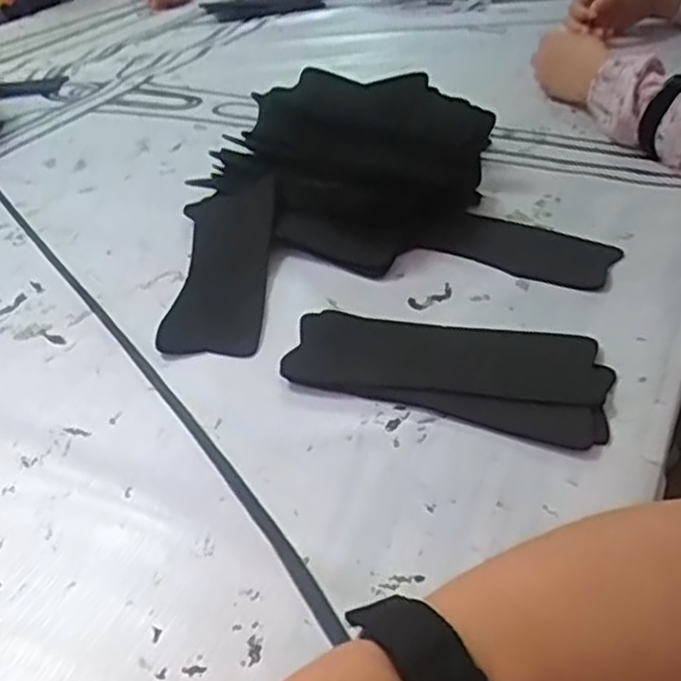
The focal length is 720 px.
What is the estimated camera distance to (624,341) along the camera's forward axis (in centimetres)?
46.7

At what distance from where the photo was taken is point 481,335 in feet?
1.546

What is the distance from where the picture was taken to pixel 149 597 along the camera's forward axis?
13.40 inches

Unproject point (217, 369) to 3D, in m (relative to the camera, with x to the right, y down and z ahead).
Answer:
(-0.081, 0.019, 0.474)

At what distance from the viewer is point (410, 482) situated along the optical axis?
0.386 meters

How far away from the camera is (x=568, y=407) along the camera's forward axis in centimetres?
41.1

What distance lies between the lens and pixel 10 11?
147.8cm

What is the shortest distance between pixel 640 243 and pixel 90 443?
16.81 inches

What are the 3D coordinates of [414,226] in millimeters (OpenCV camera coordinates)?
(58, -91, 568)

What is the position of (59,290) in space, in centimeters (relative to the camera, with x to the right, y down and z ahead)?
(-22.2, -3.9, 56.5)

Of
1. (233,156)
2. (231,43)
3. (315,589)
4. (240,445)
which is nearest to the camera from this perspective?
(315,589)

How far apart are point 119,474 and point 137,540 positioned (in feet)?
0.160

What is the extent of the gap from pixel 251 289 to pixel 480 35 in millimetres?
777

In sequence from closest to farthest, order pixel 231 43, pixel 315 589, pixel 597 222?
pixel 315 589, pixel 597 222, pixel 231 43

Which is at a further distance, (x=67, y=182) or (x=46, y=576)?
(x=67, y=182)

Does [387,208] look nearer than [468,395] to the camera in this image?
No

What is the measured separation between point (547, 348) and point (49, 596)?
1.050ft

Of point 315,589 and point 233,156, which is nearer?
point 315,589

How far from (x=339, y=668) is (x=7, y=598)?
207mm

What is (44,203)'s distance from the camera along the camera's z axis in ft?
2.292

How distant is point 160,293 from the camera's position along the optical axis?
0.551 m

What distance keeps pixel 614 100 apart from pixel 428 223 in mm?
292

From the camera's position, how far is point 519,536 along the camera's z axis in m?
0.358
